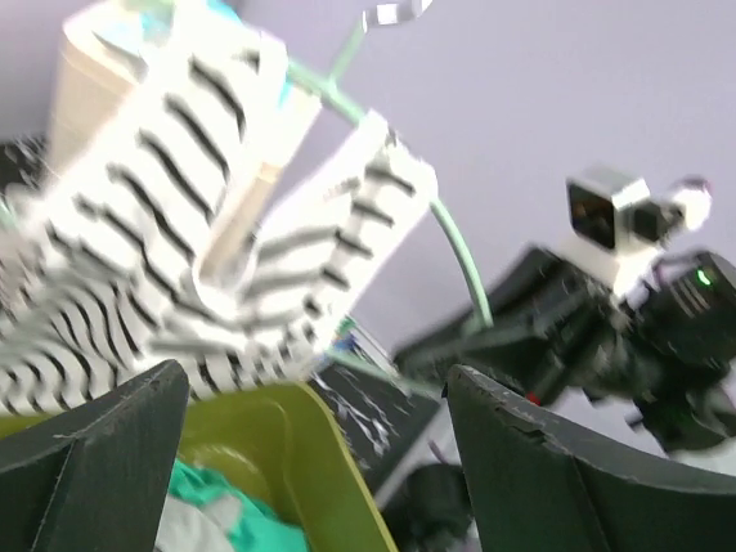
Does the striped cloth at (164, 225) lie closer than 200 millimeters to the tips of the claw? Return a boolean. true
